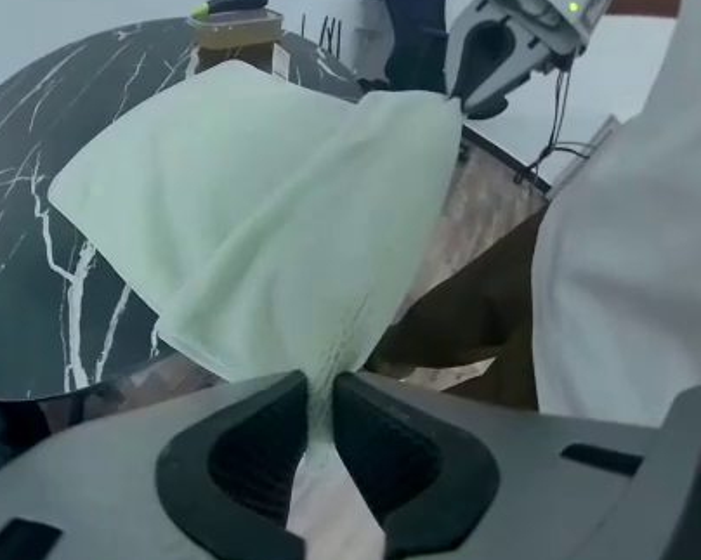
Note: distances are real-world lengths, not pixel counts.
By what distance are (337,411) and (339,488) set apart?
0.85 metres

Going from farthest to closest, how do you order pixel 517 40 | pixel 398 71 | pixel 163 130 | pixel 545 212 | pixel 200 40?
pixel 398 71, pixel 200 40, pixel 545 212, pixel 163 130, pixel 517 40

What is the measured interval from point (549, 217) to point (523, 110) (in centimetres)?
184.8

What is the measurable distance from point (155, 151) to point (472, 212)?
1.46m

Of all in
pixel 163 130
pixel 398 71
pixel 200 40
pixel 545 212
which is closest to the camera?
pixel 163 130

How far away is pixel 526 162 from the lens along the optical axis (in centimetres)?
162.7

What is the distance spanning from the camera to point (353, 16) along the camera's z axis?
1025 mm

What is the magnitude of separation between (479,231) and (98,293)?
147.1 cm

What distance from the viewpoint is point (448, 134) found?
19.4cm

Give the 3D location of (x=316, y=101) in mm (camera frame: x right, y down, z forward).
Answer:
(-37, -217, 273)

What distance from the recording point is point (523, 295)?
0.802ft

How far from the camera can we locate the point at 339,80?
0.33m

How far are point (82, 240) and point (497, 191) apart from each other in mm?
1860

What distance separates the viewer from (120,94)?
21.8 centimetres

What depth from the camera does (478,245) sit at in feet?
4.13

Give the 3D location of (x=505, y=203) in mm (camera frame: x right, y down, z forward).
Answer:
(974, -450, 1485)

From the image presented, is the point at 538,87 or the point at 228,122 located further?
the point at 538,87

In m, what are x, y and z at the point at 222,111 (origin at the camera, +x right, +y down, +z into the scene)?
(-0.140, -0.188, 0.234)

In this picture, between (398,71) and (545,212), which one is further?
(398,71)

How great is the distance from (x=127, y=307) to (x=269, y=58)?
1.390 ft

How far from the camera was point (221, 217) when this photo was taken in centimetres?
18.4

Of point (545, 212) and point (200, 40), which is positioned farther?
point (200, 40)

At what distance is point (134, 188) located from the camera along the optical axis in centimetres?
17.5
